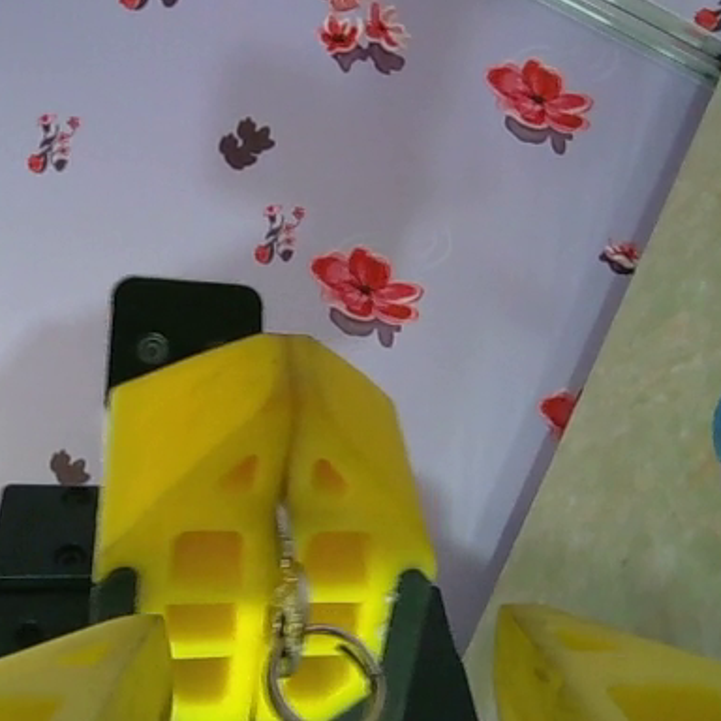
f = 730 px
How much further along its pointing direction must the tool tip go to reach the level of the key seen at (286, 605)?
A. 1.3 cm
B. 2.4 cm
A
